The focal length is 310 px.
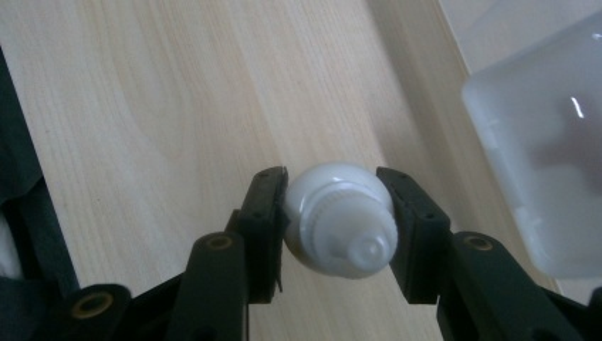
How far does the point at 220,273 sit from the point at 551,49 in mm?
104

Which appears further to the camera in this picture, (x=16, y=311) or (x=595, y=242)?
(x=16, y=311)

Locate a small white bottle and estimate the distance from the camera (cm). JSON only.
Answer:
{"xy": [340, 218], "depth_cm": 7.3}

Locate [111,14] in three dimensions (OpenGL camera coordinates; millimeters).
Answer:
(-94, 77, -152)

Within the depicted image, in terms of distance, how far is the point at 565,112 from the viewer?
0.090 m

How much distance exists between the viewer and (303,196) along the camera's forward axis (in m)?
0.084

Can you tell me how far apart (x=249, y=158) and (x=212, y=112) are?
2.9 cm

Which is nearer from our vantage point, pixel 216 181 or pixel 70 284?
pixel 216 181

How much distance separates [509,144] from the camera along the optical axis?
99 millimetres

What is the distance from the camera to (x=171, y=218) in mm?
148

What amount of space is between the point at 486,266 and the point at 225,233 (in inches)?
2.22

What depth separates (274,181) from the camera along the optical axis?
0.316 feet

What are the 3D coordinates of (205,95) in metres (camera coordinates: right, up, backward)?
(-0.047, 0.036, -0.151)

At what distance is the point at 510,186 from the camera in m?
0.098

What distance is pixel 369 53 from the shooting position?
0.154m

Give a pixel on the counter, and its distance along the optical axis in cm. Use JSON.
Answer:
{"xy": [176, 107], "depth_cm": 15.1}

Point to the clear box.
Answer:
[545, 155]

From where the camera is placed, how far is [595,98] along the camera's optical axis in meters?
0.084

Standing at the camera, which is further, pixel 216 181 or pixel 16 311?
pixel 16 311

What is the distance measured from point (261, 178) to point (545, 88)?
90 millimetres
